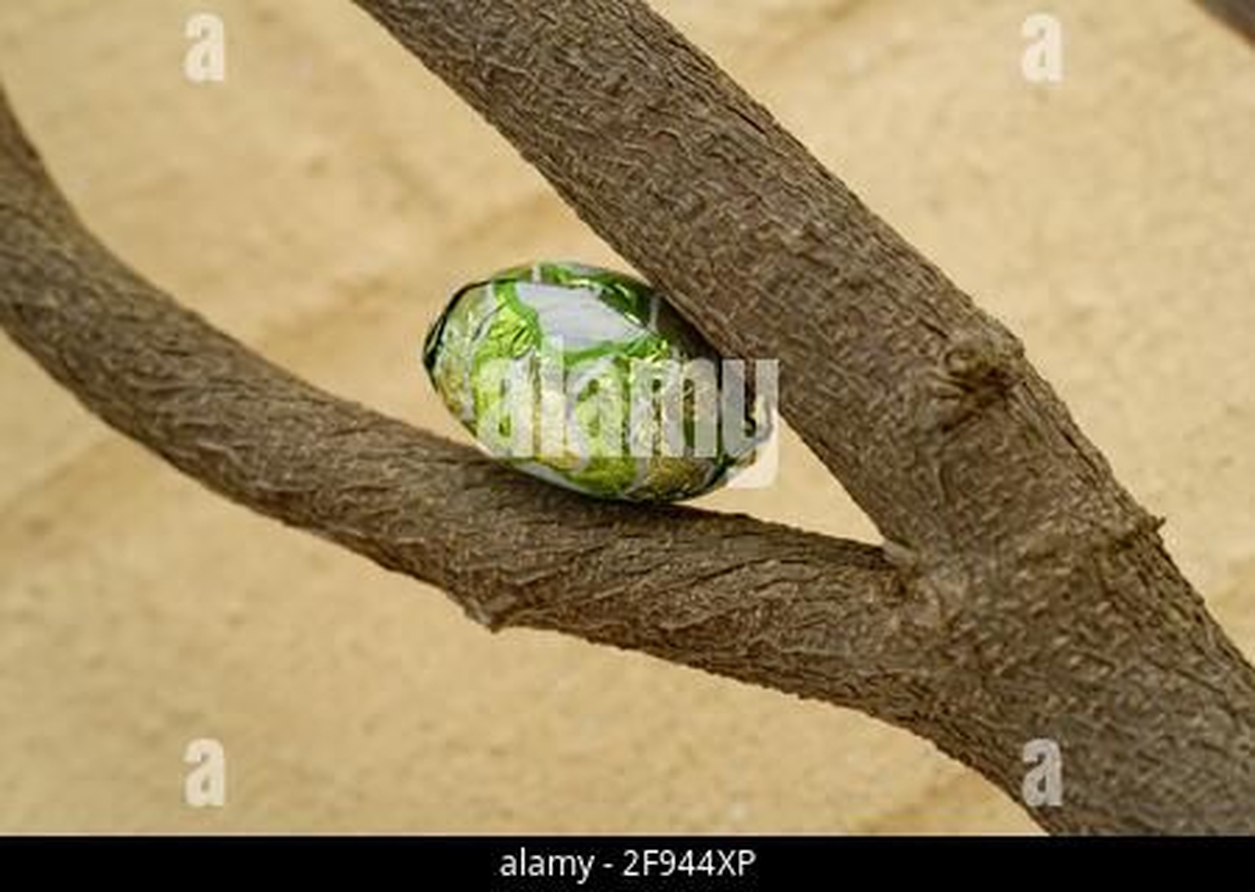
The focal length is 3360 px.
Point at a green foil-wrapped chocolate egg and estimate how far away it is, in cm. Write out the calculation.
Position in the image: (592, 383)
Edges: (436, 321), (754, 452)
Span in pixels = sqrt((754 - 436)^2 + (452 - 321)^2) = 344 px
Actual span: about 3.8 cm
Distance = focal length * actual span / span in pixels = 3360 * 3.8 / 344 = 37.1 cm
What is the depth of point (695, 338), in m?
0.378
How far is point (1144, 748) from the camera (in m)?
0.352
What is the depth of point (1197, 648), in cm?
35.8
